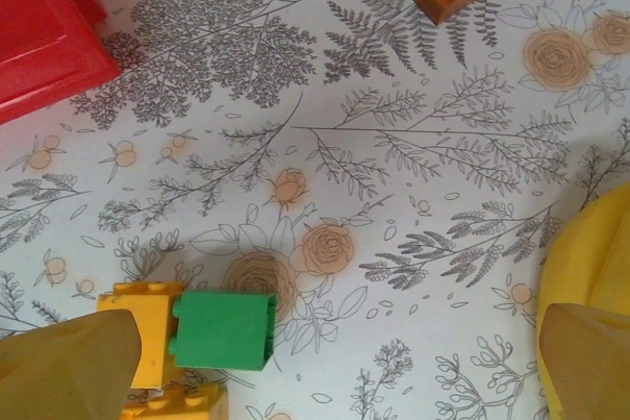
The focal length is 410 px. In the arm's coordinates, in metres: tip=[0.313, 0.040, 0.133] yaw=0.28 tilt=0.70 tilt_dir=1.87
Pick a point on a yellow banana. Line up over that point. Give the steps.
Yellow banana: at (577, 262)
Where the gripper would land: (342, 302)
Gap right in the image ≈ 0.109 m
Gap up in the image ≈ 0.017 m
Image right, in the arm's axes = (cos(yaw), sin(yaw)) = (cos(0.28), sin(0.28)) = (0.961, 0.276)
Image up, in the arm's axes = (-sin(yaw), cos(yaw)) = (-0.276, 0.961)
Move = gap right × image right + gap up × image up = 0.109 × (0.961, 0.276) + 0.017 × (-0.276, 0.961) = (0.100, 0.046) m
Goal = tip + move = (0.313, 0.040) + (0.100, 0.046) = (0.413, 0.086) m
Length of the move = √(0.100² + 0.046²) = 0.110 m
Lined up before the move (within 0.02 m)? 0.110 ≥ 0.02, so no
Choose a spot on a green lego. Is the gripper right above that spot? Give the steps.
Green lego: at (225, 327)
Where the gripper would land: (342, 302)
Gap right in the image ≈ -0.051 m
Gap up in the image ≈ -0.008 m
Image right, in the arm's axes = (cos(yaw), sin(yaw)) = (cos(0.28), sin(0.28)) = (0.961, 0.276)
Image up, in the arm's axes = (-sin(yaw), cos(yaw)) = (-0.276, 0.961)
Move = gap right × image right + gap up × image up = -0.051 × (0.961, 0.276) + (-0.008) × (-0.276, 0.961) = (-0.047, -0.022) m
Goal = tip + move = (0.313, 0.040) + (-0.047, -0.022) = (0.266, 0.018) m
Length of the move = √((-0.047)² + (-0.022)²) = 0.052 m
Lined up (within 0.02 m)? 0.052 ≥ 0.02, so no
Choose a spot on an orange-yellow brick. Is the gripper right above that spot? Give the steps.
Orange-yellow brick: at (149, 301)
Where the gripper would land: (342, 302)
Gap right in the image ≈ -0.086 m
Gap up in the image ≈ 0.003 m
Image right, in the arm's axes = (cos(yaw), sin(yaw)) = (cos(0.28), sin(0.28)) = (0.961, 0.276)
Image up, in the arm's axes = (-sin(yaw), cos(yaw)) = (-0.276, 0.961)
Move = gap right × image right + gap up × image up = -0.086 × (0.961, 0.276) + 0.003 × (-0.276, 0.961) = (-0.083, -0.021) m
Goal = tip + move = (0.313, 0.040) + (-0.083, -0.021) = (0.230, 0.019) m
Length of the move = √((-0.083)² + (-0.021)²) = 0.086 m
Lined up (within 0.02 m)? 0.086 ≥ 0.02, so no
